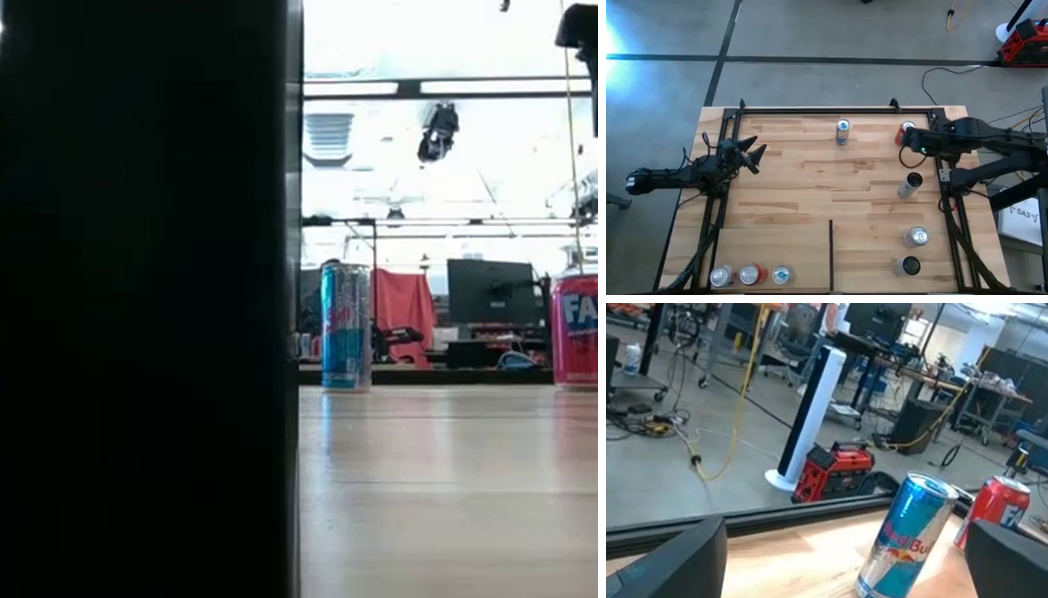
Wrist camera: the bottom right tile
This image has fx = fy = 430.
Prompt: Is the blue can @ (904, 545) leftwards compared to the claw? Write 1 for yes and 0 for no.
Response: 0

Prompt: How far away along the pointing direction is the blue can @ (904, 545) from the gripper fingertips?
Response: About 0.247 meters.

